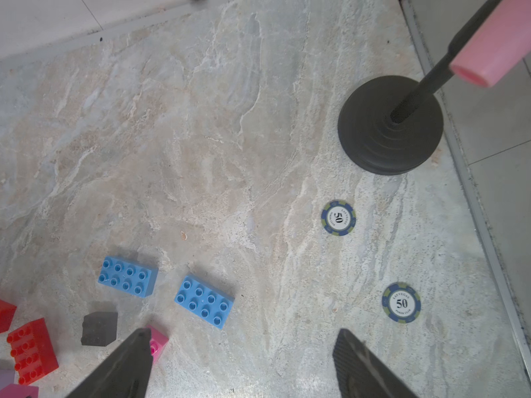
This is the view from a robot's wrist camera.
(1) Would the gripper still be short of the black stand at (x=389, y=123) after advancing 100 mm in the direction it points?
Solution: Yep
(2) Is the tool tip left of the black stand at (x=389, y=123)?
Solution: Yep
